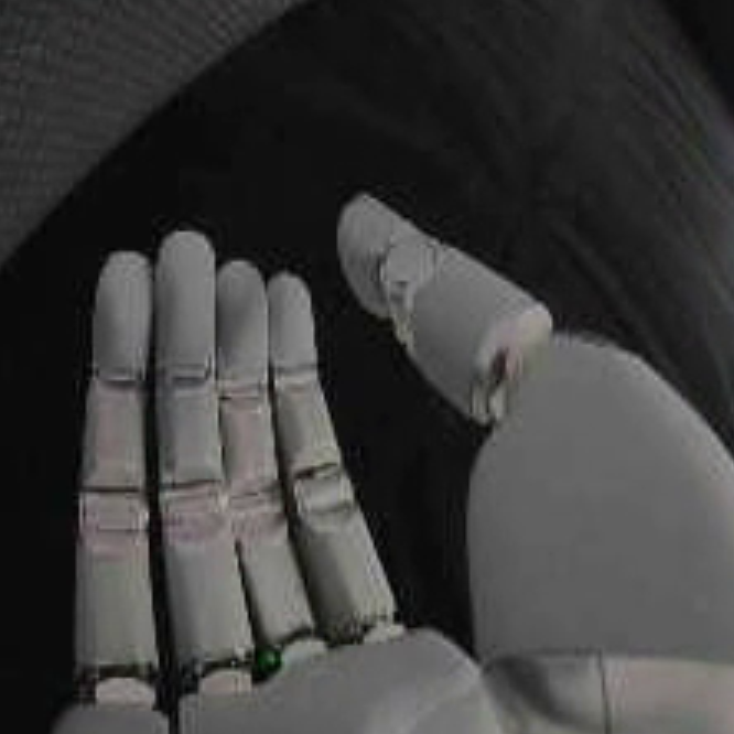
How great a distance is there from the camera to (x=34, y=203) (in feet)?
0.699

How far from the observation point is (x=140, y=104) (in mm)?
257

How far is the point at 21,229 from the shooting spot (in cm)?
21.3

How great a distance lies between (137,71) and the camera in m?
0.231

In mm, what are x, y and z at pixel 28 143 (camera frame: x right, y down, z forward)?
(-175, -91, 181)

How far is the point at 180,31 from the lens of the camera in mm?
242

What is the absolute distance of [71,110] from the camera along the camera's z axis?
198mm

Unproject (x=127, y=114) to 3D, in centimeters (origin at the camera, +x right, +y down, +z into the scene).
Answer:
(-15.7, -13.1, 25.0)

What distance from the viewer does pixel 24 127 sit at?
172 millimetres

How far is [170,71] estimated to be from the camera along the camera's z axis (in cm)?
26.3

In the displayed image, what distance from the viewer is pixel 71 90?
7.44 inches
